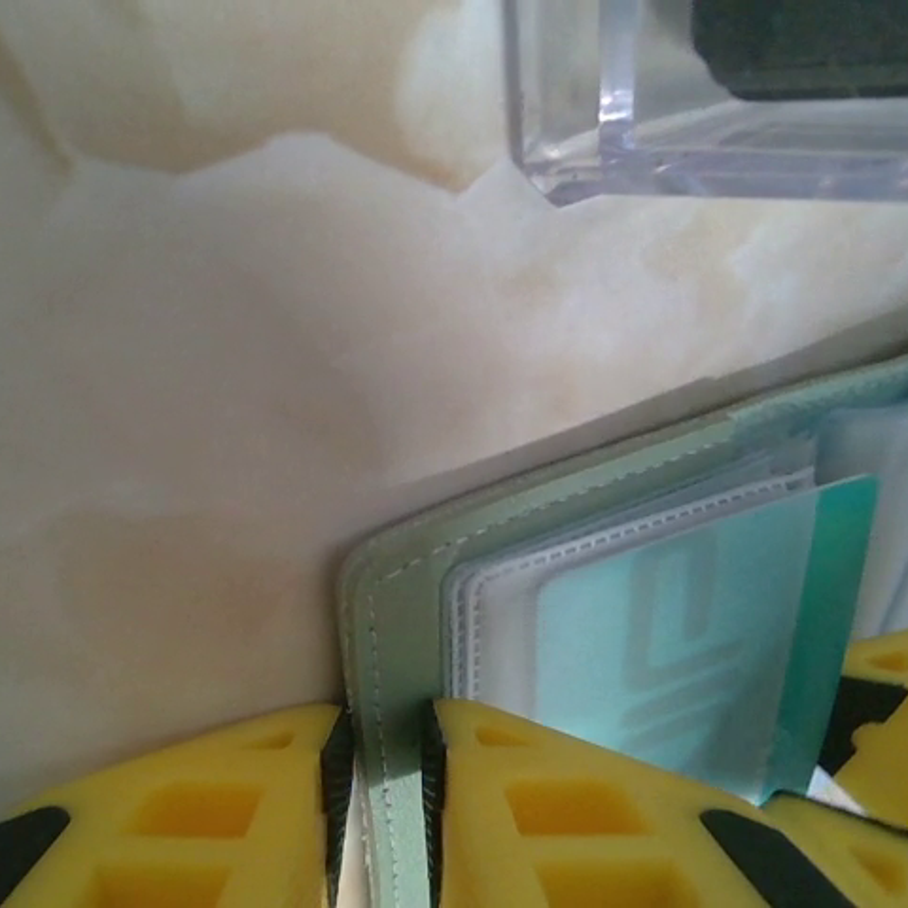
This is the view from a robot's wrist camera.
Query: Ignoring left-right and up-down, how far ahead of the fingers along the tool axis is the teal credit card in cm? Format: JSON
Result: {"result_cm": 1}
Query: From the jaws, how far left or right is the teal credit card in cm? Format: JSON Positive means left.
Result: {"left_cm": -4}
